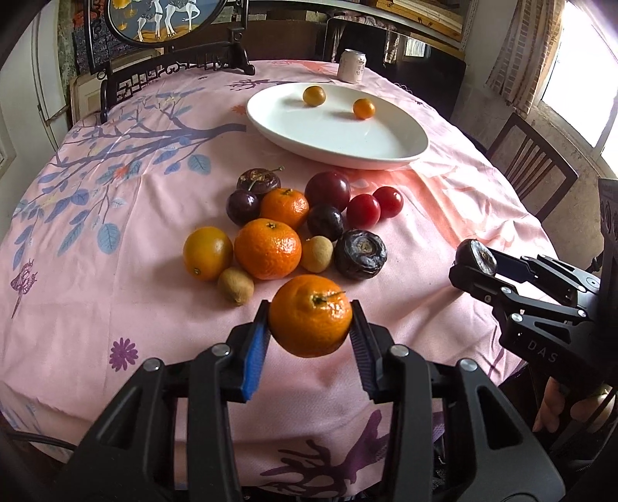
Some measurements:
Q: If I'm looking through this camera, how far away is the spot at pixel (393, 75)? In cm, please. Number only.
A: 194
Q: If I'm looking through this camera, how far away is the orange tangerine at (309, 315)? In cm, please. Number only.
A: 9
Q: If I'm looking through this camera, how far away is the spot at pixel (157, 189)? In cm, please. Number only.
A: 20
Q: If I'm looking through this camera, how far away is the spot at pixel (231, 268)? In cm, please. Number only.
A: 15
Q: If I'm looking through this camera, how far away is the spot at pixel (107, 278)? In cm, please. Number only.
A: 14
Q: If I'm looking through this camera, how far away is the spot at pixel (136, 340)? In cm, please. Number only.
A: 12
